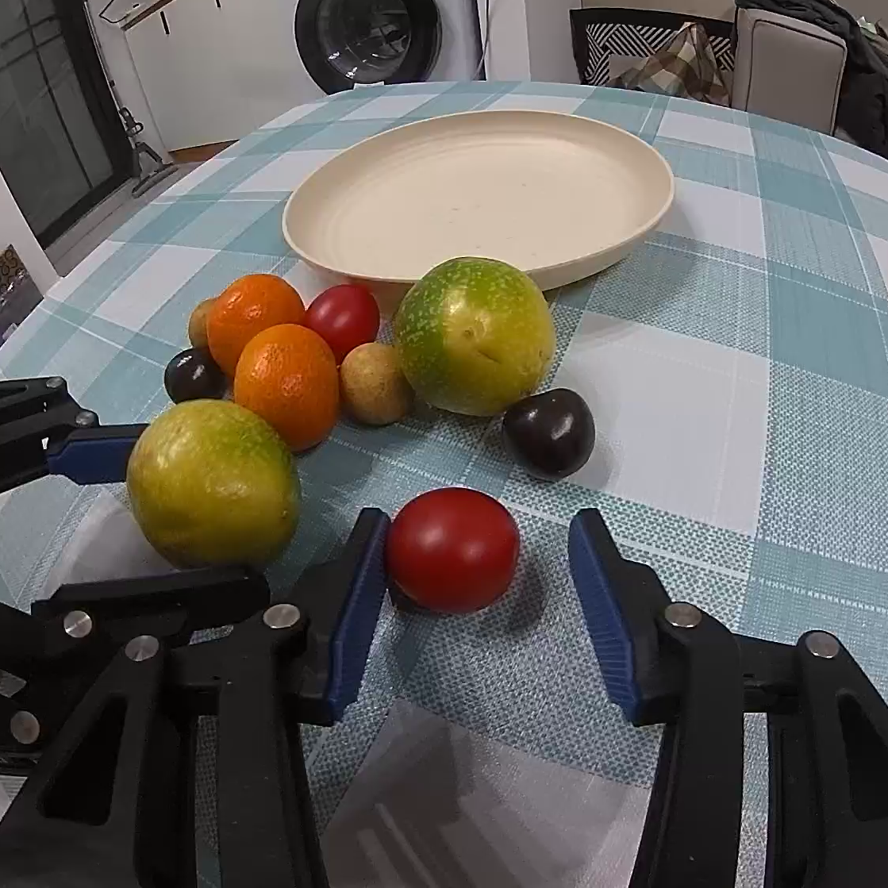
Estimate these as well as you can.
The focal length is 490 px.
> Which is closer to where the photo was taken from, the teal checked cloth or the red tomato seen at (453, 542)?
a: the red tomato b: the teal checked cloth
a
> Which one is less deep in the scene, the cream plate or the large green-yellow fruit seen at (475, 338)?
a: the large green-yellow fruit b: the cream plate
a
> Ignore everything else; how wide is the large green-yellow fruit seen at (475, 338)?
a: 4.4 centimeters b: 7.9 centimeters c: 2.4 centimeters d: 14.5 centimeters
a
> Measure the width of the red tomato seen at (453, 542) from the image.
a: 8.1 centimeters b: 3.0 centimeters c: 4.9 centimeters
b
